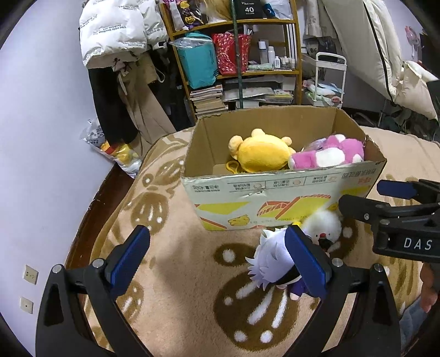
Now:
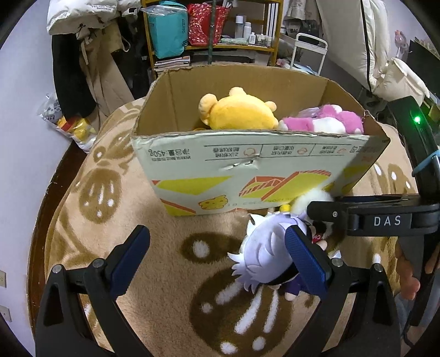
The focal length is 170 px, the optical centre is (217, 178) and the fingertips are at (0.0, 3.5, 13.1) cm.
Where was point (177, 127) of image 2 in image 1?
[214, 161]
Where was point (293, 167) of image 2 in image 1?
[294, 194]
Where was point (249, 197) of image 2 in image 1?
[265, 216]
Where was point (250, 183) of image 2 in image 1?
[263, 206]
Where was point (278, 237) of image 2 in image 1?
[282, 246]
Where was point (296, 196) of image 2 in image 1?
[304, 215]
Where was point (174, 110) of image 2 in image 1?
[210, 150]
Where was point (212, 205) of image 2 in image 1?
[238, 222]
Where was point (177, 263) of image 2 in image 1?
[209, 265]
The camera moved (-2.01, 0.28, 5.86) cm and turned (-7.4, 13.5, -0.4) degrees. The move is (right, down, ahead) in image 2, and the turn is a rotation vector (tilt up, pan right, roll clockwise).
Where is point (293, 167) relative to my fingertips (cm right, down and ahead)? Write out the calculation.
In image 1: (294, 194)
Lens distortion: small
Corrected for the turn = (294, 194) rotated by (7.4, -13.5, 0.4) degrees = (249, 172)
Disparity in x = 249 - 293 = -44 px
Pixels from centre = 249 - 217 = 32 px
Depth = (focal length * move right - pixels from centre * move ahead) / disparity = (170 * (-2.01) - 32 * 5.86) / (-44) = (-341.7 - 187.52) / (-44) = -529.22 / (-44) = 12.0 cm
Right of the camera ≈ 5.8 cm
Down from the camera ≈ -0.9 cm
From the fingertips = (right, down, depth) - fingertips = (5.8, -0.9, 12.0) - (0.0, 3.5, 13.1) = (5.8, -4.4, -1.1) cm
Would the fingertips close on that exact spot? no
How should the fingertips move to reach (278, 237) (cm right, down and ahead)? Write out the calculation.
In image 1: (282, 246)
Lens distortion: too large to triangulate
Depth by eye ≈ 12.2 cm
Right of the camera ≈ 4.8 cm
Down from the camera ≈ 4.6 cm
From the fingertips = (right, down, depth) - fingertips = (4.8, 4.6, 12.2) - (0.0, 3.5, 13.1) = (4.8, 1.1, -0.9) cm
Would the fingertips close on that exact spot? maybe
